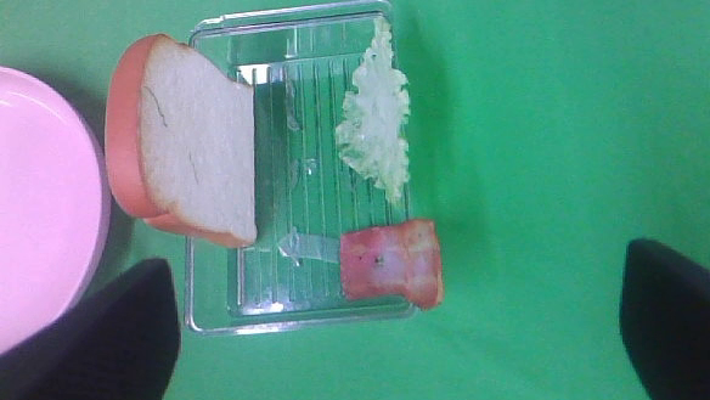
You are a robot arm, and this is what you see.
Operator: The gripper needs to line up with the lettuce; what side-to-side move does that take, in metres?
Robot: left by 0.006 m
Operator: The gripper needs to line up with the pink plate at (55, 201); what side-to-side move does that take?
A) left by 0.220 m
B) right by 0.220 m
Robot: A) left by 0.220 m
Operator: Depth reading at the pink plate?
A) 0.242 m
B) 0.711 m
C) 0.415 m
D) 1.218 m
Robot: C) 0.415 m
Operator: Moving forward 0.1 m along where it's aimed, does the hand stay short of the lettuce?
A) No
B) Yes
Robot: B) Yes
